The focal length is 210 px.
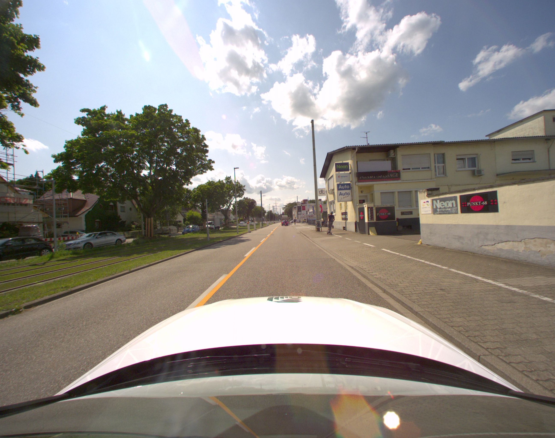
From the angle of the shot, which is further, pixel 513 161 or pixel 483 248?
pixel 513 161

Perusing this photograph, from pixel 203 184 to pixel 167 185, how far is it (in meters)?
18.1

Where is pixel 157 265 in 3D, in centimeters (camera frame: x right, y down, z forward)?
(-477, 181, 798)

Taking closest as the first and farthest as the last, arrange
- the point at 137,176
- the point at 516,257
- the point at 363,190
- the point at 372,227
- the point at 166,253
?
the point at 516,257 < the point at 166,253 < the point at 372,227 < the point at 363,190 < the point at 137,176

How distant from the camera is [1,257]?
11.2 metres

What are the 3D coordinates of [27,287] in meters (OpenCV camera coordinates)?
(-6.90, 1.88, 5.64)

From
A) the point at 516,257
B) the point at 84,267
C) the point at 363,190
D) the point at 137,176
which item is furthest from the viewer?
the point at 137,176

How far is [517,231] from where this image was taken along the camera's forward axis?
5343 mm

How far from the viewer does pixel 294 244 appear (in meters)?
12.6

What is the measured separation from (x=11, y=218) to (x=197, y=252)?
87.2 feet

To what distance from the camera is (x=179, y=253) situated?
10559mm

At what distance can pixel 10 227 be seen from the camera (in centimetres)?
2071

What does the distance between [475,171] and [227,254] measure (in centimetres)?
2218

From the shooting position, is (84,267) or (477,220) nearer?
(477,220)

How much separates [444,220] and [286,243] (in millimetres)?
7916

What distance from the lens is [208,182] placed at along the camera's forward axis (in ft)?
127

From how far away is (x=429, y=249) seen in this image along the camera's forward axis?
25.0 ft

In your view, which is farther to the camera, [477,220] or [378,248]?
[378,248]

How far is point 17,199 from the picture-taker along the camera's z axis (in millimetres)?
21909

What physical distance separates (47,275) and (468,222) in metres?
14.6

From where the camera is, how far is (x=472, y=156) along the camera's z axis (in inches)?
735

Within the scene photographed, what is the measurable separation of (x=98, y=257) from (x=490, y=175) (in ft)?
99.1

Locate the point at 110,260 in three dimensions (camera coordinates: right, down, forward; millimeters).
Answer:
(-8373, 2063, 10167)
